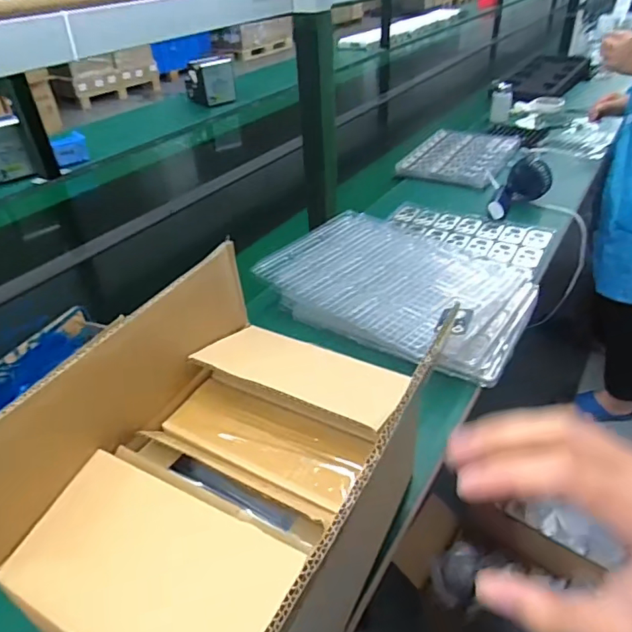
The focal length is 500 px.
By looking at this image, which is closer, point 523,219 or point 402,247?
point 402,247

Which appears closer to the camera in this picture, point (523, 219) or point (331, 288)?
point (331, 288)

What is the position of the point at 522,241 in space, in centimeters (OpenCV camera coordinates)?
(39.1, -14.0, 94.1)

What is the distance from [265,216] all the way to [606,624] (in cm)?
195.7

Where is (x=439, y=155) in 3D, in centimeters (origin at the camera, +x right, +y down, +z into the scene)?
(31.9, -41.4, 128.5)

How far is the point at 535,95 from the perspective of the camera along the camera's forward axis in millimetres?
1707

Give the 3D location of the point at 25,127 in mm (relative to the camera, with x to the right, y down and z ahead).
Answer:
(-755, -488, 1295)

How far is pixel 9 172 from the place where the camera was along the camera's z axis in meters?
1.351

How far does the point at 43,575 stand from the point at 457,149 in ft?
4.221

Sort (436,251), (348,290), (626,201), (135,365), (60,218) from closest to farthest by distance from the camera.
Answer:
(135,365), (348,290), (436,251), (626,201), (60,218)

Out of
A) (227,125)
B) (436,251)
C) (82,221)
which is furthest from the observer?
(82,221)

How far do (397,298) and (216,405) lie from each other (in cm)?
32.8

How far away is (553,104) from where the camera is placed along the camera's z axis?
161.6 centimetres

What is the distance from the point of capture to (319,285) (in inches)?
28.84

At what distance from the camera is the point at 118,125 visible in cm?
207.4

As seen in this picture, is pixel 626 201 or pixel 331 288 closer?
pixel 331 288

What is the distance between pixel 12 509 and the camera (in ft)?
1.128

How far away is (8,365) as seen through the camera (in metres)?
0.518

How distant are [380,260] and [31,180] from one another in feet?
3.615

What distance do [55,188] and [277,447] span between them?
129.9cm

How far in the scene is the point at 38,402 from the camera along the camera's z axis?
342 mm

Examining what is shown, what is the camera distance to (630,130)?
1.160 metres

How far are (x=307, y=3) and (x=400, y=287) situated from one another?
41.9 centimetres
